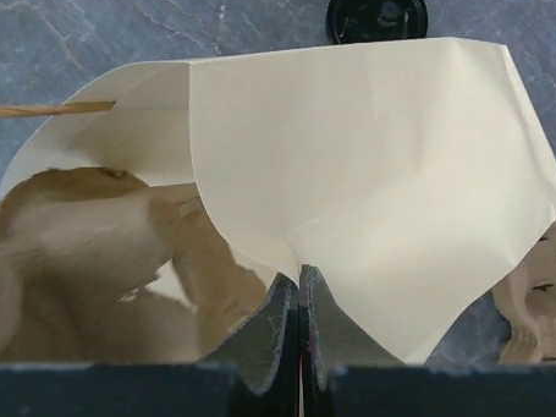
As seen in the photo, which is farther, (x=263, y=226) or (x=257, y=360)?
(x=263, y=226)

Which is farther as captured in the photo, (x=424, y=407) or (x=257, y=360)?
(x=257, y=360)

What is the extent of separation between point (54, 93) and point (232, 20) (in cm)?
17.3

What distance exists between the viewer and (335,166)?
7.00 inches

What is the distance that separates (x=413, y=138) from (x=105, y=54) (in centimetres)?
33.9

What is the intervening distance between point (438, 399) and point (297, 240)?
137 millimetres

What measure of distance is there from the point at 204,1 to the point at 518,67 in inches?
12.09

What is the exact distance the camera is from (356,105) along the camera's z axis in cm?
18.0

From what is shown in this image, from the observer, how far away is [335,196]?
0.180 metres

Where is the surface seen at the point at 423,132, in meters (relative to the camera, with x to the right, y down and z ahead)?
(0.061, -0.032, 0.197)

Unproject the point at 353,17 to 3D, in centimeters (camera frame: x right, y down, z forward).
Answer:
(6.8, -17.2, 42.6)

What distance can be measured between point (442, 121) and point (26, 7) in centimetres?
40.1

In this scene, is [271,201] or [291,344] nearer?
[291,344]

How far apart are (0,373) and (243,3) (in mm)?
453

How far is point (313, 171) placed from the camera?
0.173 m

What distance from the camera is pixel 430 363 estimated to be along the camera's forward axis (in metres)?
0.451

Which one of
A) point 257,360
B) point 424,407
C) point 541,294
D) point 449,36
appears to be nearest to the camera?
point 424,407

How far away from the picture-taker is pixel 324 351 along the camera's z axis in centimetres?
8.1

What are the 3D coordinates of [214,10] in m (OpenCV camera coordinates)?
(-0.058, -0.181, 0.440)

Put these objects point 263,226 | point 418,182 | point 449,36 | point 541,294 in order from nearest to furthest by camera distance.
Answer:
1. point 263,226
2. point 418,182
3. point 541,294
4. point 449,36

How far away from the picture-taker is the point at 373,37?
430mm

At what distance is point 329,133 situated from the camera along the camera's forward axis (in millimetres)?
175

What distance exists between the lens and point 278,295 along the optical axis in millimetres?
115
